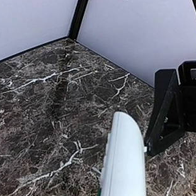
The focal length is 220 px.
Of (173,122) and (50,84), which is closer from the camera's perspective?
(173,122)

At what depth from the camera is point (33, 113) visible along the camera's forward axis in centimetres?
50.3

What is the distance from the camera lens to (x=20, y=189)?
1.160ft

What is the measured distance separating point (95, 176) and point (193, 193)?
0.241 metres

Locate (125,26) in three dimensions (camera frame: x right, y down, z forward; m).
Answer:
(0.099, -0.273, 0.794)

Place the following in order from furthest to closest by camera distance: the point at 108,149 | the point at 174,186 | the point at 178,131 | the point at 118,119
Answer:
the point at 174,186
the point at 178,131
the point at 118,119
the point at 108,149

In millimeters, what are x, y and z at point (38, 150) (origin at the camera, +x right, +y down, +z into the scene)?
(-124, 106, 430)

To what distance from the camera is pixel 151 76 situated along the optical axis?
0.813m

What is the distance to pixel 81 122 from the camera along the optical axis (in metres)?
0.524

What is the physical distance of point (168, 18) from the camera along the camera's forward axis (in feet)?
2.257

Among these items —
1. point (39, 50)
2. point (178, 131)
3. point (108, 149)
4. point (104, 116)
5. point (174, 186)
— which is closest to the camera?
point (108, 149)

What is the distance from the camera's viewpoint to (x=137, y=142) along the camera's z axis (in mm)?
119

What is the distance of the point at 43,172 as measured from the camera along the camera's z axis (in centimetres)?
39.3

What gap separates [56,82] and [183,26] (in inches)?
17.91

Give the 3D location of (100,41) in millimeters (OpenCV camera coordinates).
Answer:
(8, -233, 882)

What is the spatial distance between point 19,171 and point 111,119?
274 mm

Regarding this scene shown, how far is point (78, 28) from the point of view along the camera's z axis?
90.6cm

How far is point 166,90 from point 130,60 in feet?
2.263

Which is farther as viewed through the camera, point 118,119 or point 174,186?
point 174,186

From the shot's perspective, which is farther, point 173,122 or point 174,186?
point 174,186

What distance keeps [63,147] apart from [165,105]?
1.102 feet

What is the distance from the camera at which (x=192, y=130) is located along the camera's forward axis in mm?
195

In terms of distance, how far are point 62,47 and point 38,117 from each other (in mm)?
372
